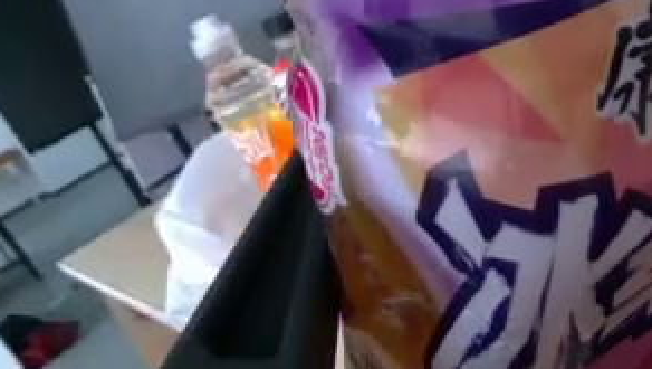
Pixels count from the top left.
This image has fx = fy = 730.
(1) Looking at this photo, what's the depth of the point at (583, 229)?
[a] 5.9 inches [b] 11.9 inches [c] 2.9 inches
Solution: c
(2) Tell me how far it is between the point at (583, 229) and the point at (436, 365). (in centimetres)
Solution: 2.5 centimetres
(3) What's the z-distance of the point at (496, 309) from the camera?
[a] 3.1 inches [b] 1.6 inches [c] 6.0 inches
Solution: a
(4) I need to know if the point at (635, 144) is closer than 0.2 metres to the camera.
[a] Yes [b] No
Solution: a
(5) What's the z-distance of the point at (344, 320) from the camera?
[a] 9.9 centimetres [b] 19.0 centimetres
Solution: a
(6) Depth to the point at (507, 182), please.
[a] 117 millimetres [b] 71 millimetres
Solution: b
